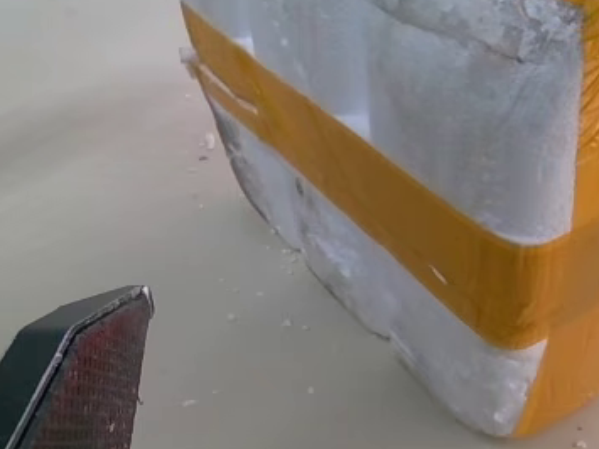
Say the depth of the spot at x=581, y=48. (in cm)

~13.6 centimetres

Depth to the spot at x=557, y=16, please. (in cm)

~13.3 centimetres

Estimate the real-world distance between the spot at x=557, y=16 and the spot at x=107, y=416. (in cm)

~11.1 centimetres

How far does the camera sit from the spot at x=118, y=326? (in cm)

~8.8 centimetres

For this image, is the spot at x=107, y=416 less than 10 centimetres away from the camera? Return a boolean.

true

